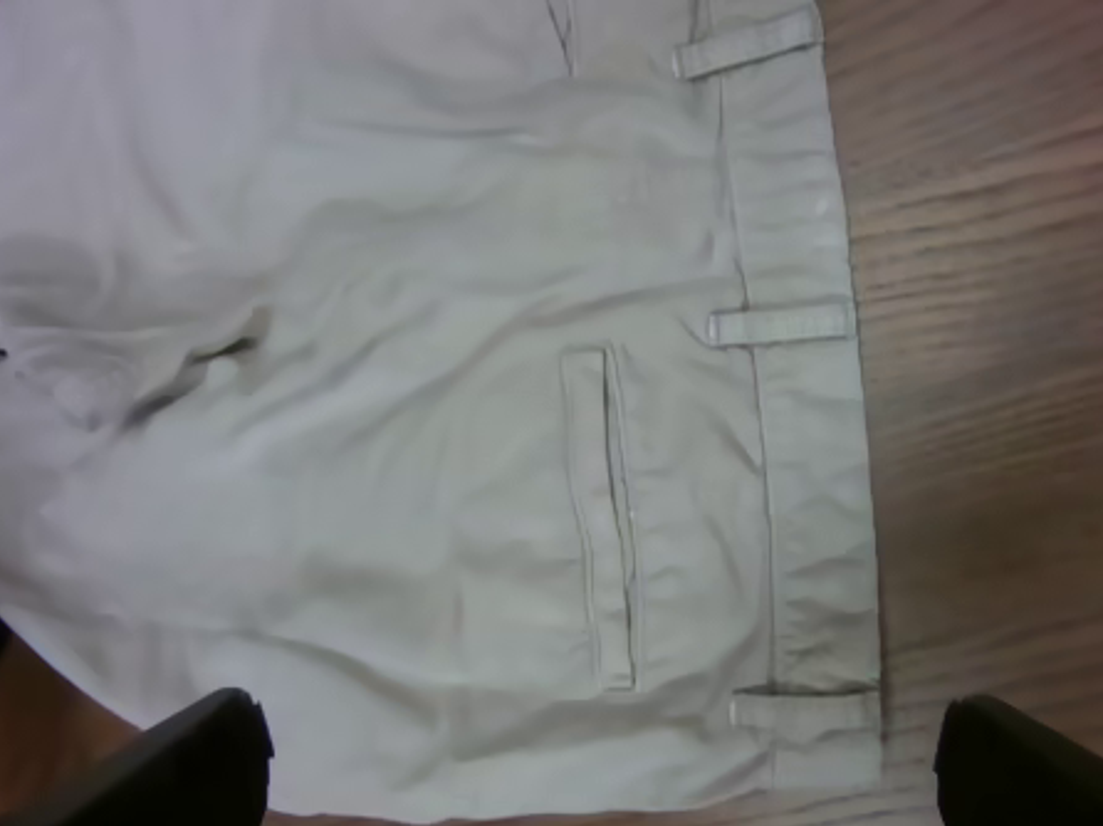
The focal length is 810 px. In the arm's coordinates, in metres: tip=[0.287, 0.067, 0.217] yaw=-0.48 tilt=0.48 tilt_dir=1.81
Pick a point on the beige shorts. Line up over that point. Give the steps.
Beige shorts: at (436, 372)
Where the gripper would land: (794, 491)
Offset right in the picture ~ -0.158 m
Offset up in the picture ~ 0.045 m
Picture right, in the arm's axes = (cos(yaw), sin(yaw)) = (cos(-0.48), sin(-0.48)) = (0.887, -0.462)
Picture up, in the arm's axes = (-sin(yaw), cos(yaw)) = (0.462, 0.887)
Move = offset right * picture right + offset up * picture up = -0.158 * (0.887, -0.462) + 0.045 * (0.462, 0.887) = (-0.119, 0.113) m
New position = tip + move = (0.287, 0.067) + (-0.119, 0.113) = (0.168, 0.180) m
Distance to move = sqrt((-0.119)**2 + 0.113**2) = 0.164 m
Lined up to begin with (within 0.02 m)? 0.164 >= 0.02, so no
